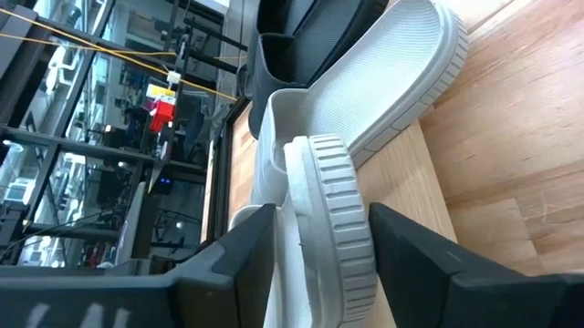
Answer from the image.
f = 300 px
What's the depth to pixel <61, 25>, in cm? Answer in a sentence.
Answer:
The z-distance from the camera to pixel <61, 25> is 332.0cm.
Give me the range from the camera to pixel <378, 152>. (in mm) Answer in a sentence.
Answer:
Measured from the camera, pixel <378, 152> is 225mm away.
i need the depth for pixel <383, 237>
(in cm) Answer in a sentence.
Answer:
Pixel <383, 237> is at a depth of 9.0cm.
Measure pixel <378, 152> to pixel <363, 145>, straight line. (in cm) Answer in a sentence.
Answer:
As the crow flies, pixel <378, 152> to pixel <363, 145> is 1.6cm.
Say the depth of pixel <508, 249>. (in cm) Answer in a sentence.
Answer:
Looking through the camera, pixel <508, 249> is about 17.7cm away.
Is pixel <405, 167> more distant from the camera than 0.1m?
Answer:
Yes
